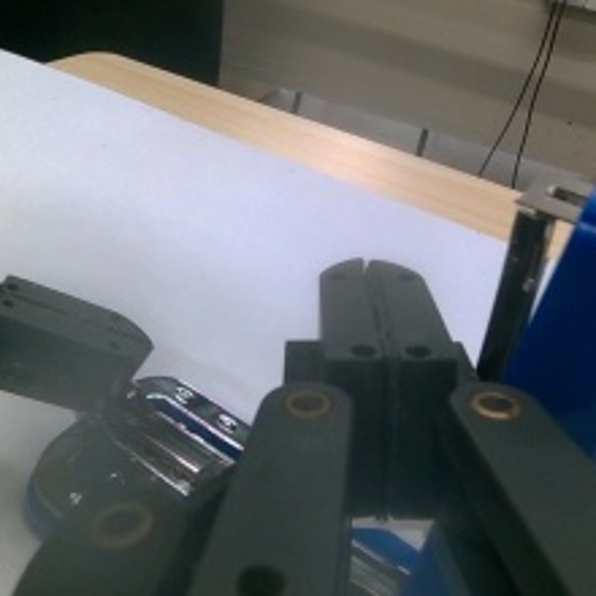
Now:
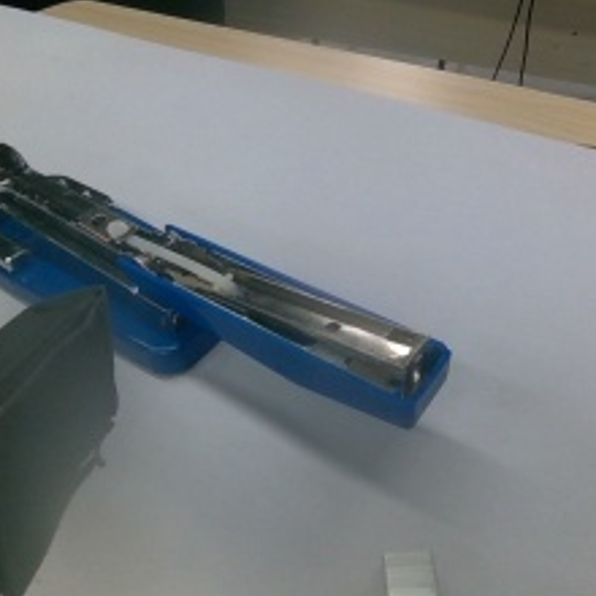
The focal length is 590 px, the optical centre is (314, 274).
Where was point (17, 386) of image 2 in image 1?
on the gripper
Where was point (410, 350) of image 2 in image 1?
out of view
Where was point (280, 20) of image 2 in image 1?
[270, 70]
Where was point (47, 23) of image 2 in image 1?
[79, 87]
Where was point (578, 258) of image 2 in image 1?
out of view
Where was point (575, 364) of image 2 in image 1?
out of view
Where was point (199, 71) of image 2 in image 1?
[291, 185]
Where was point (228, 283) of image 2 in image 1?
out of view
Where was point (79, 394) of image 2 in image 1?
on the gripper
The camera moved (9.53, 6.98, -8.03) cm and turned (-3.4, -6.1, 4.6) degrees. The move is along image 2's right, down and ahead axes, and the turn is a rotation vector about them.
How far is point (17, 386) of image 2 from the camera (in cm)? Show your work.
In image 1: it moves with the camera, so can't triangulate
Depth ≈ 6.7 cm
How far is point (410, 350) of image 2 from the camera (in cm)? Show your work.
In image 1: out of view, so can't triangulate
Depth ≈ 15.3 cm
